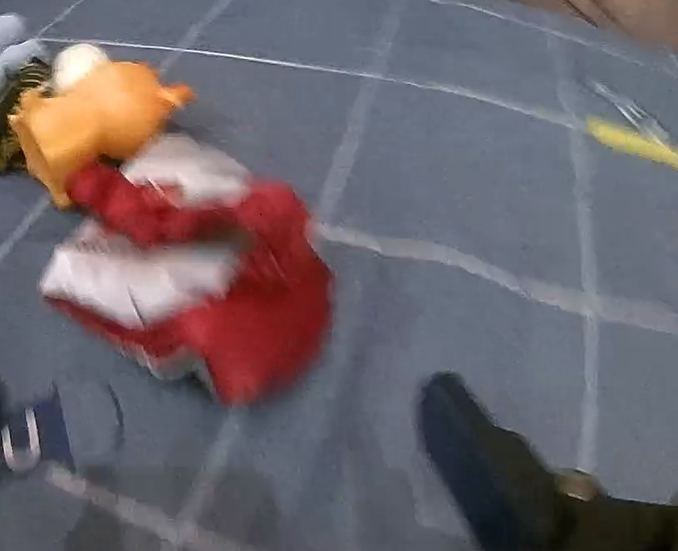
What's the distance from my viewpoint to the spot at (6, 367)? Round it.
0.15 m
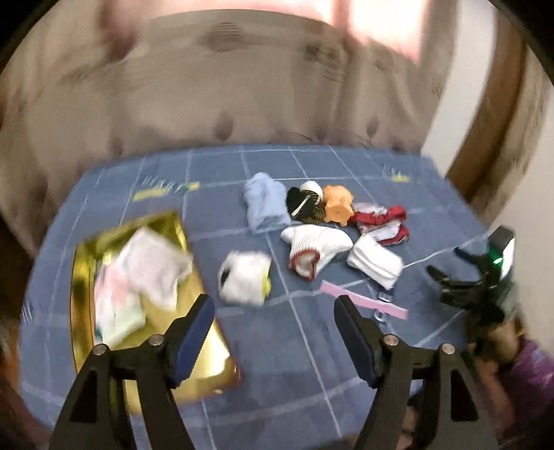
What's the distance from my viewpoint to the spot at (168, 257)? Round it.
0.25 m
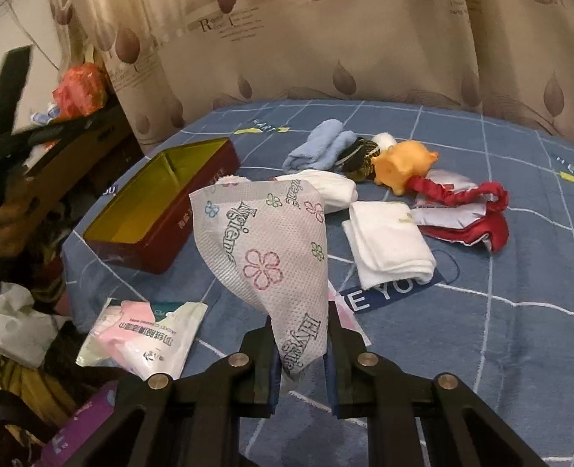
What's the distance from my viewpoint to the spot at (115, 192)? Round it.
0.50 m
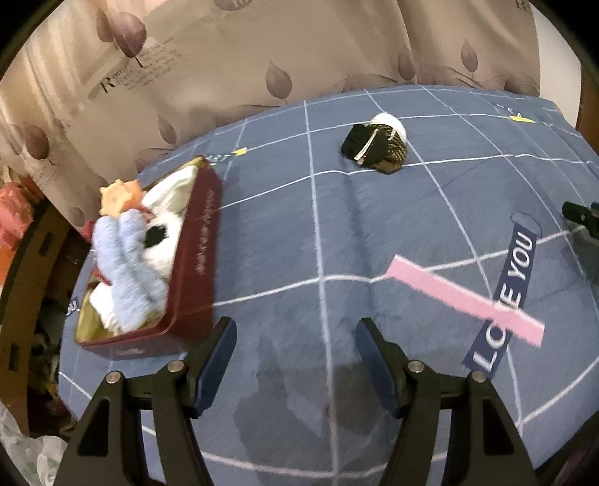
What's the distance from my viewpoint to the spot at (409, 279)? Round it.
0.14 m
